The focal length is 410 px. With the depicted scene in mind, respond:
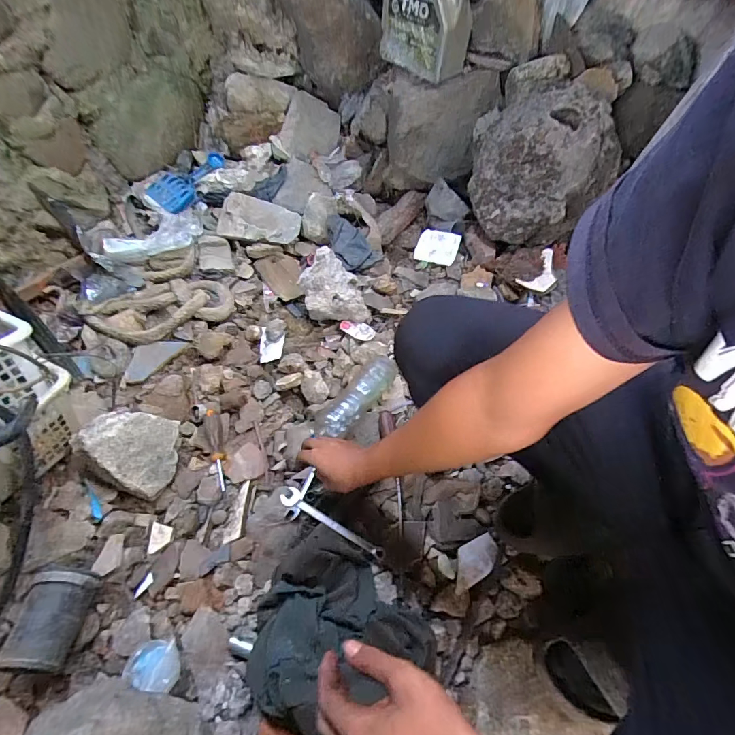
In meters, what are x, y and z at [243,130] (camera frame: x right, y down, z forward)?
(-0.327, -0.625, 1.079)

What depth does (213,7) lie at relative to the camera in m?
1.002

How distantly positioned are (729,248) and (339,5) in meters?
1.165

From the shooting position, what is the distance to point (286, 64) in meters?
1.093

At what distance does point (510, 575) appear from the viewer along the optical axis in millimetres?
620

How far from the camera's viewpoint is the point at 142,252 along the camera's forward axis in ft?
3.049

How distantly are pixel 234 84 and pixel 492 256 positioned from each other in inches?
31.68

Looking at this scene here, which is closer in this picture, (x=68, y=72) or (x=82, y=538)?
(x=82, y=538)

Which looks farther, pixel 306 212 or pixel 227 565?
pixel 306 212

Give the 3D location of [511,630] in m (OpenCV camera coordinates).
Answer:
(0.207, 0.379, 0.590)

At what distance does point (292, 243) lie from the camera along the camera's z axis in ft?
3.336

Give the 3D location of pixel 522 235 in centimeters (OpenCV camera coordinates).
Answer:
(34.7, -29.5, 91.9)

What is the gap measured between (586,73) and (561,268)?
394 mm

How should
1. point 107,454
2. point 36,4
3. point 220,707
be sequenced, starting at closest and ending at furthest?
point 220,707 < point 107,454 < point 36,4

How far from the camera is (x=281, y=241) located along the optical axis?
3.315ft

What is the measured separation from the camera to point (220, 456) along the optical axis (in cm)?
73.5

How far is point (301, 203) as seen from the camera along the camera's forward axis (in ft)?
3.478

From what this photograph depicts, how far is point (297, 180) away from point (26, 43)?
55.9cm

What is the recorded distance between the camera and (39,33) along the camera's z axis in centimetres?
74.3

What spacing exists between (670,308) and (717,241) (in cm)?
5.1

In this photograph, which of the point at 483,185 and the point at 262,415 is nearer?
the point at 262,415

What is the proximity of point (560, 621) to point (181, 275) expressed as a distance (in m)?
0.957

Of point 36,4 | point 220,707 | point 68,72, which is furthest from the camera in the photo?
point 68,72
